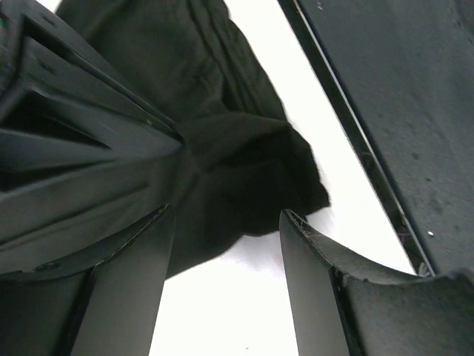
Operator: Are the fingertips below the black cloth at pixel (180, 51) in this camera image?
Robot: Yes.
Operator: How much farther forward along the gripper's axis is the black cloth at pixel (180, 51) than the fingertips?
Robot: 10 cm.
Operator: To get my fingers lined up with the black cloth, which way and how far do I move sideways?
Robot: Left 3 cm.
